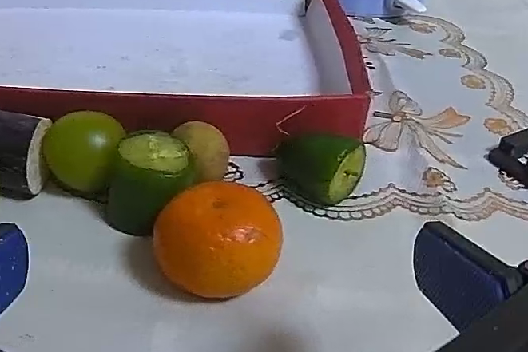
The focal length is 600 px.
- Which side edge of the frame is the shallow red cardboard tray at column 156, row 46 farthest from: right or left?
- right
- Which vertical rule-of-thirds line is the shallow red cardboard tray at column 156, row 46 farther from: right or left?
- right
